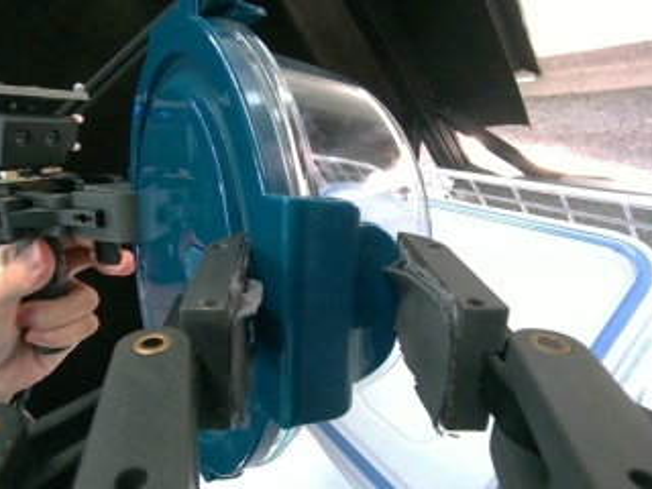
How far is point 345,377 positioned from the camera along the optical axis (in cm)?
9.7

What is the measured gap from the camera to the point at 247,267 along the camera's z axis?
93 mm

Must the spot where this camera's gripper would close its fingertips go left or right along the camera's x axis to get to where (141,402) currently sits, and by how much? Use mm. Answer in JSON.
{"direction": "left", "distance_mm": 21}

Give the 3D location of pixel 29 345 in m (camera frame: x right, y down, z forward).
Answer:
(-0.194, 0.066, 0.272)

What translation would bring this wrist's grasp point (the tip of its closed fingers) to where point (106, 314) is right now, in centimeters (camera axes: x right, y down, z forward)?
(-57.1, 17.8, 99.5)

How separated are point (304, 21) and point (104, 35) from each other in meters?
0.596

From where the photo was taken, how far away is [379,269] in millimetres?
102

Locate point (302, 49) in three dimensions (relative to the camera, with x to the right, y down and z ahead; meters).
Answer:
(-0.074, -0.597, 1.354)

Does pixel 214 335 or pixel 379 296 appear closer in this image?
pixel 214 335

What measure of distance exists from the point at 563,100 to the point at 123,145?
4.953 ft

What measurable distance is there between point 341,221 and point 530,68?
2044 millimetres

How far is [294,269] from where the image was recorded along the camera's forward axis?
0.088 metres

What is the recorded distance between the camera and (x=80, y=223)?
202mm

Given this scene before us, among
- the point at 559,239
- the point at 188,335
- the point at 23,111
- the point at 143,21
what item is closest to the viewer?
the point at 188,335

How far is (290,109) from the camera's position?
0.104 meters

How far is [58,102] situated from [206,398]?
0.835 ft

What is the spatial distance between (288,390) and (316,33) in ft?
4.738

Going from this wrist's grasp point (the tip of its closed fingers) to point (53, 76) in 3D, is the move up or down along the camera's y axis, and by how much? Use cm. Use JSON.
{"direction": "up", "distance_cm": 38.7}

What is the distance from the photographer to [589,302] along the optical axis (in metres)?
0.157

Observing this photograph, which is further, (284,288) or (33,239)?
(33,239)

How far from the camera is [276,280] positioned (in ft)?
0.298

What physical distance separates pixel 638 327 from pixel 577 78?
1876mm

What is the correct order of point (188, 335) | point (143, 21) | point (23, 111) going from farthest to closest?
point (143, 21), point (23, 111), point (188, 335)

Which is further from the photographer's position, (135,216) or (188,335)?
(135,216)

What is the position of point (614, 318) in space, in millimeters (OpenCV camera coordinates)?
(91, 24, 149)

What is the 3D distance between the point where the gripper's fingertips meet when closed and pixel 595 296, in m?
0.102

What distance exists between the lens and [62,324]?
0.260 m
